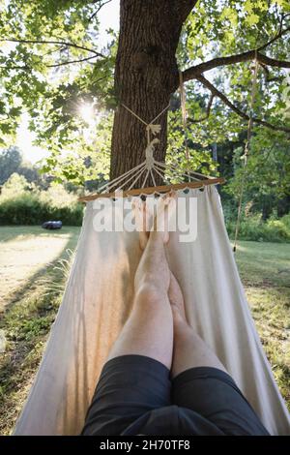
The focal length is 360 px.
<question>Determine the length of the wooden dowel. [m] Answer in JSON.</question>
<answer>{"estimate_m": 0.76}</answer>
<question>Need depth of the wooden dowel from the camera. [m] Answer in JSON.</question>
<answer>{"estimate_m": 1.88}</answer>
